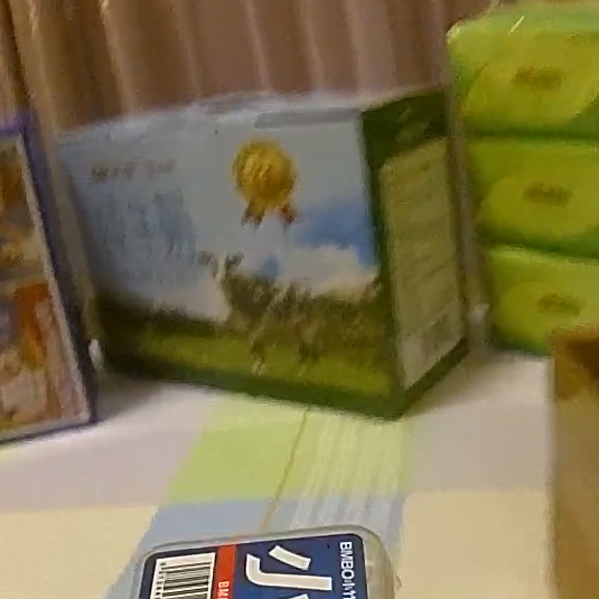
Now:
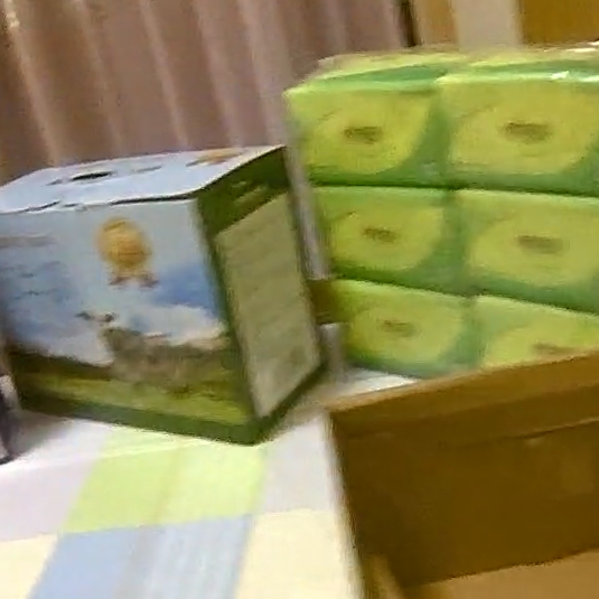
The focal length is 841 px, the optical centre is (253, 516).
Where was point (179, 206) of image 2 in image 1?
[339, 126]
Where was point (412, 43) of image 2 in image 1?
hidden
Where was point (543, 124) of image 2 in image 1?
out of view
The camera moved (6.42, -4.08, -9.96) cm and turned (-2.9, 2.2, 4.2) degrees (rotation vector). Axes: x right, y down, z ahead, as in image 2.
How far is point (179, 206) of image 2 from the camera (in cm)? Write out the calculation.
Same point in image 1: (339, 126)
Lens distortion: too large to triangulate
Estimated depth ≈ 52.7 cm
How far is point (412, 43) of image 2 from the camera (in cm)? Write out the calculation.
Same point in image 1: hidden, so can't triangulate
Estimated depth ≈ 128.7 cm
